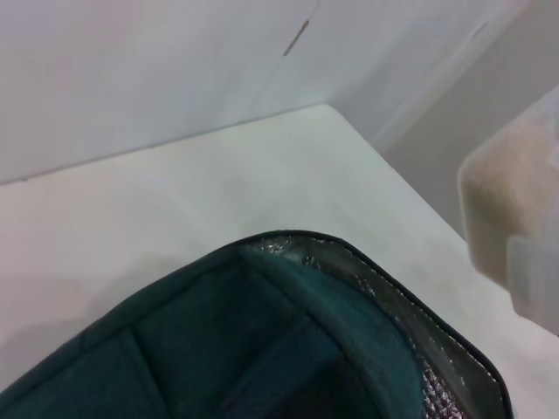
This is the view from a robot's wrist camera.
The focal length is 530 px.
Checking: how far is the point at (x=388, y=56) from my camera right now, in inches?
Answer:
32.8
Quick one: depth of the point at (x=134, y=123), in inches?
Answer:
18.2
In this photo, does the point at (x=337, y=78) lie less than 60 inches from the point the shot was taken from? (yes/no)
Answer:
yes
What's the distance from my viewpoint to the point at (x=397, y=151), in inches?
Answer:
65.5
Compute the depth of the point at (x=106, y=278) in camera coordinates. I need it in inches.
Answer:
15.9
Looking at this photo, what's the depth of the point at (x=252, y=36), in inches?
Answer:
19.0
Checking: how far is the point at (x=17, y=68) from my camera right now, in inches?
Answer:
12.4
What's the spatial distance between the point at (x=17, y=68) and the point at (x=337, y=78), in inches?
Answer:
20.0
